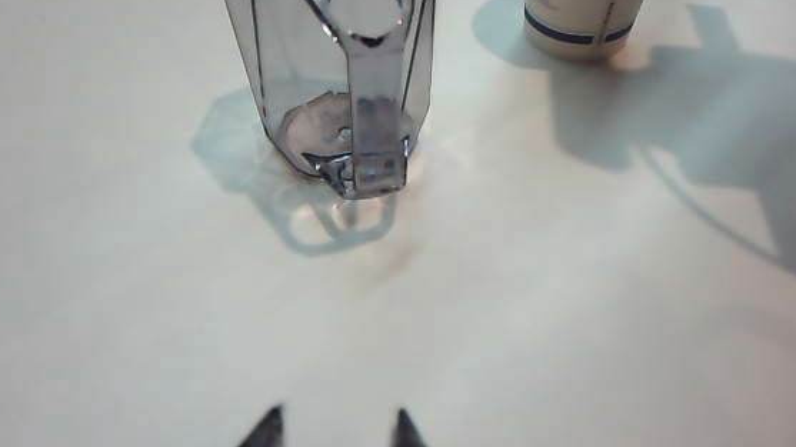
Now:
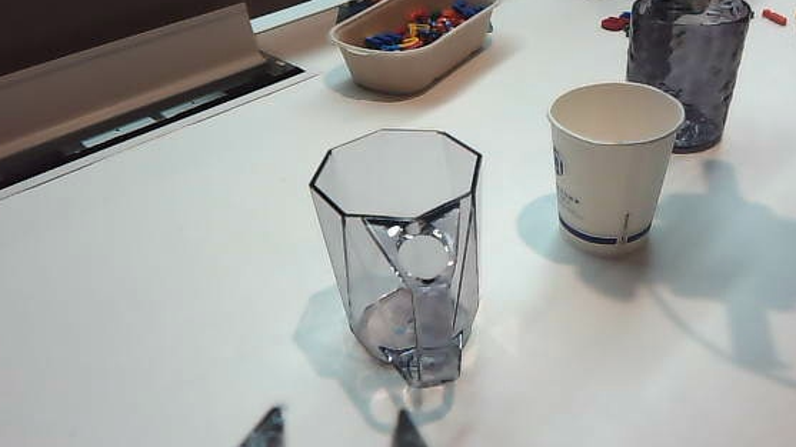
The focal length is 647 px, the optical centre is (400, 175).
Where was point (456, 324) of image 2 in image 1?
[402, 128]
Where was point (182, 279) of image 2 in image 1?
[45, 76]
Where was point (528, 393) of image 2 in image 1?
[485, 210]
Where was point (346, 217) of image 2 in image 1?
out of view
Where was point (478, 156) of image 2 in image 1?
out of view
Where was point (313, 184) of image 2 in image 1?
out of view
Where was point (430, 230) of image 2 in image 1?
out of view
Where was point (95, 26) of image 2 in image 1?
out of view
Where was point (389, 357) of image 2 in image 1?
[316, 165]
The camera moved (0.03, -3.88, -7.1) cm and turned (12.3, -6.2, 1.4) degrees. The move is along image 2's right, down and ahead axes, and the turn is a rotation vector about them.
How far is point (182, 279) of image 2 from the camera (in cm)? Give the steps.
Match in image 1: (45, 76)
Lens distortion: small
Corrected for the turn = (45, 76) rotated by (-12.3, 6.2, -1.4) degrees = (133, 225)
Shift in y = 225 - 279 = -54 px
Pixels from centre = 225 - 175 = 50 px
Depth = (focal length × move down - pixels from centre × move ahead) / shift = (647 × (-3.88) - 50 × (-7.1)) / (-54) = (-2510.36 - (-355)) / (-54) = -2155.36 / (-54) = 39.9 cm
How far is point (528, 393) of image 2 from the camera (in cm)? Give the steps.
Match in image 1: (485, 210)
Lens distortion: small
Corrected for the turn = (485, 210) rotated by (-12.3, 6.2, -1.4) degrees = (565, 352)
Shift in y = 352 - 393 = -41 px
Pixels from centre = 352 - 175 = 177 px
Depth = (focal length × move down - pixels from centre × move ahead) / shift = (647 × (-3.88) - 177 × (-7.1)) / (-41) = (-2510.36 - (-1256.7)) / (-41) = -1253.66 / (-41) = 30.6 cm
